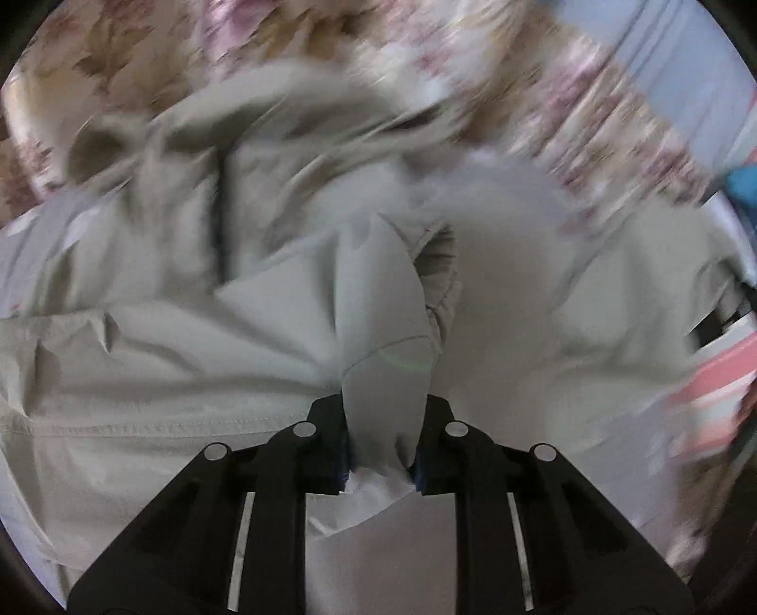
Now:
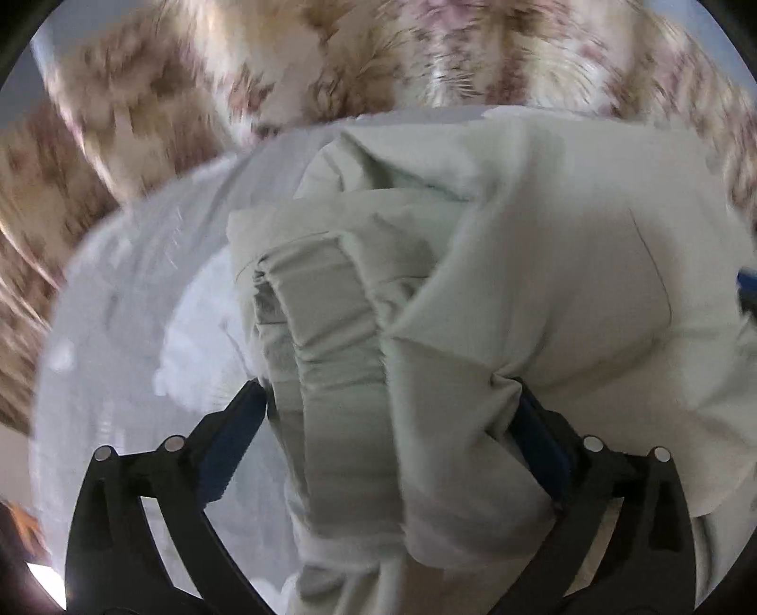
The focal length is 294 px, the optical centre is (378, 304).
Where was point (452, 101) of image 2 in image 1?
hidden
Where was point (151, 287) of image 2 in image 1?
out of view
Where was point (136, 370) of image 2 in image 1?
out of view
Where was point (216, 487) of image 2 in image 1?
on the gripper
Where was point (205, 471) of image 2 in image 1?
on the gripper
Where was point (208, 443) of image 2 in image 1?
on the gripper
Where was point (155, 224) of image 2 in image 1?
out of view
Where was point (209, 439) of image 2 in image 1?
on the gripper
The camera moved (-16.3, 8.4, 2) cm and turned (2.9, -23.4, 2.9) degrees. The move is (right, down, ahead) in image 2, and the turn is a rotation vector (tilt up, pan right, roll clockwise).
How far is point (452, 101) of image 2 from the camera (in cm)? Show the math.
Same point in image 1: hidden, so can't triangulate
Estimated depth ~ 31.0 cm
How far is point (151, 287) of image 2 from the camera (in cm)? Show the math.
Same point in image 1: out of view, so can't triangulate
Estimated depth ~ 17.9 cm
